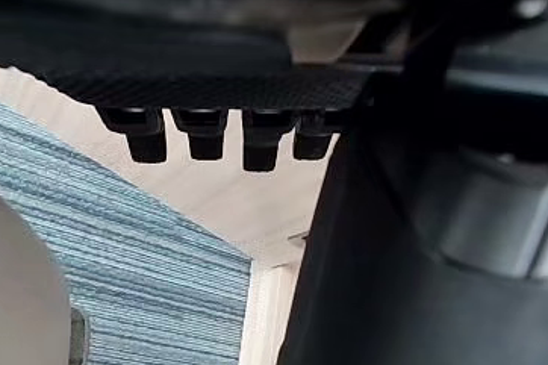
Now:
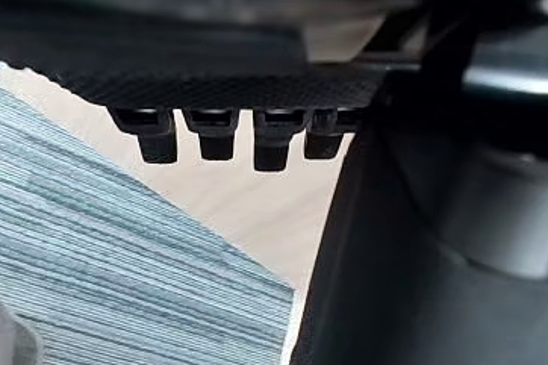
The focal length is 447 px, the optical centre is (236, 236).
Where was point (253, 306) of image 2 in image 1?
[211, 280]
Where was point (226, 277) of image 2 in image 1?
[181, 252]
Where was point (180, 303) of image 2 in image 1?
[135, 281]
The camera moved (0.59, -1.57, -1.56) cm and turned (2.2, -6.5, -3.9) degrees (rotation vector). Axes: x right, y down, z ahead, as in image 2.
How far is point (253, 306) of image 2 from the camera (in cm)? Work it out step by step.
In image 1: (211, 280)
Lens distortion: small
Corrected for the turn = (211, 280) rotated by (-2.2, 6.5, 3.9) degrees = (258, 297)
Parallax in y = 297 - 306 = -9 px, too small to triangulate
Depth ≈ 59.3 cm
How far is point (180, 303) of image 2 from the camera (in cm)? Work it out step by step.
In image 1: (135, 281)
Lens distortion: small
Corrected for the turn = (135, 281) rotated by (-2.2, 6.5, 3.9) degrees = (183, 292)
Parallax in y = 292 - 303 = -11 px
Pixels from centre = 292 - 236 = 56 px
Depth = (focal length · move down - pixels from centre · move ahead) / parallax = (447 · (-1.57) - 56 · (-1.56)) / (-11) = (-701.79 - (-87.36)) / (-11) = -614.43 / (-11) = 55.9 cm
